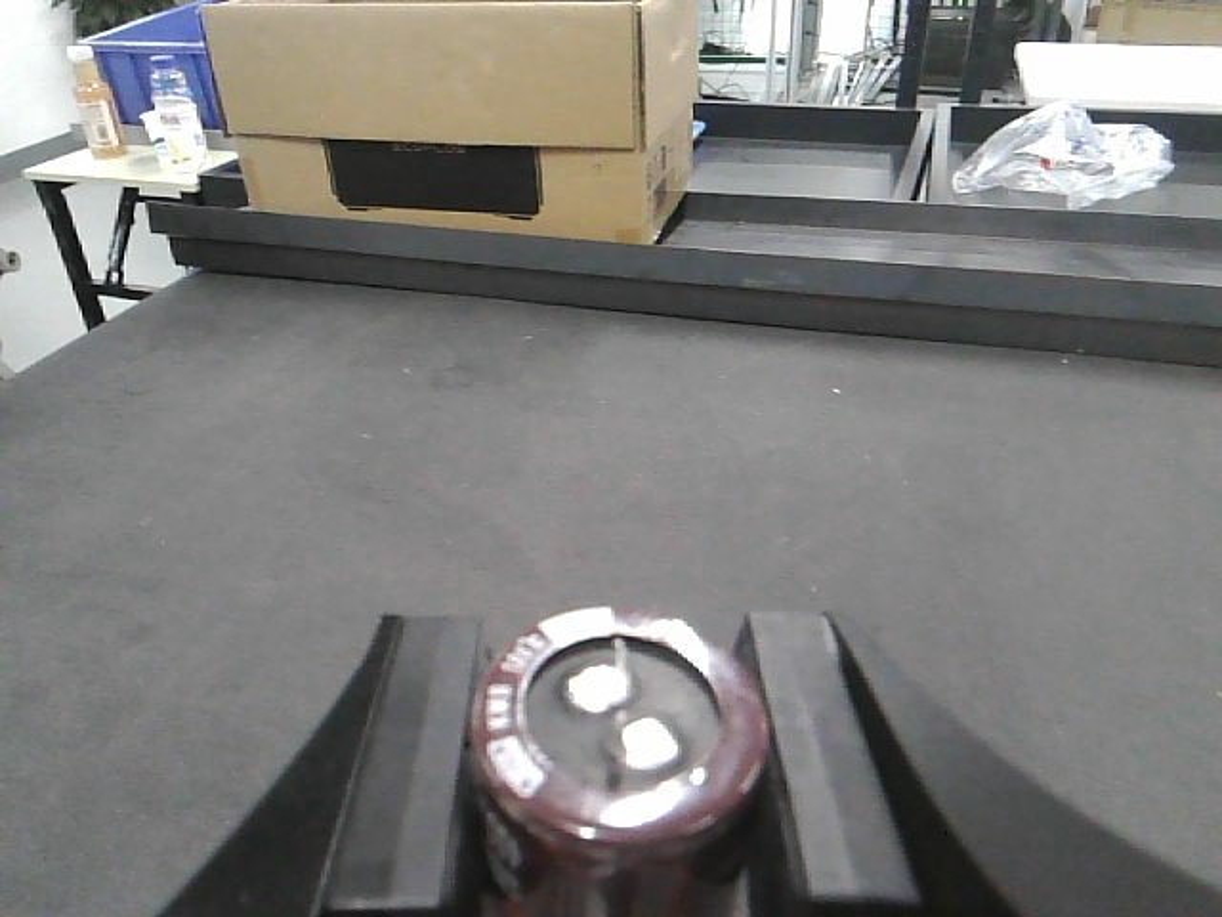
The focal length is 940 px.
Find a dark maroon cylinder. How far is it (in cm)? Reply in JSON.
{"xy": [621, 734], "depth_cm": 9.2}
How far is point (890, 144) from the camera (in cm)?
141.8
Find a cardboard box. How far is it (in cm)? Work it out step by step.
Pixel: (449, 106)
Edge pixels: (228, 122), (692, 122)
Apparent size = 692 - 228 = 464 px
Real size ~ 51.6 cm
Depth = focal length * real size / apparent size = 940 * 51.6 / 464 = 104.5 cm
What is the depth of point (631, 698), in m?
0.096
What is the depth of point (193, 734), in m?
0.538
